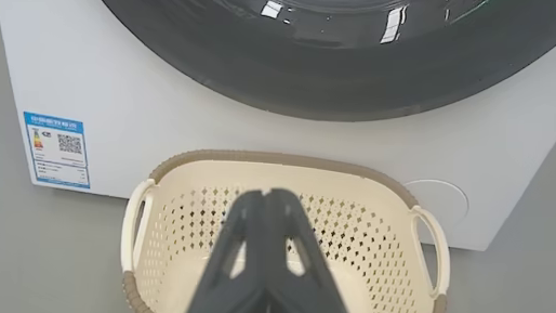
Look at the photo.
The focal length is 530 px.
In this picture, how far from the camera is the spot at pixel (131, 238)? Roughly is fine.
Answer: 18 inches
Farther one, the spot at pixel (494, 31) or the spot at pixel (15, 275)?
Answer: the spot at pixel (15, 275)
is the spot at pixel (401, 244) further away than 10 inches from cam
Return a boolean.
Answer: true
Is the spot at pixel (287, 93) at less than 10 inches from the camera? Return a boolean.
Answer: false
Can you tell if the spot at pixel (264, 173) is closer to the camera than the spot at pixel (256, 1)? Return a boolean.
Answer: false
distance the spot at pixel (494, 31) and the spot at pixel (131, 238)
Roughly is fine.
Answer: 14 inches
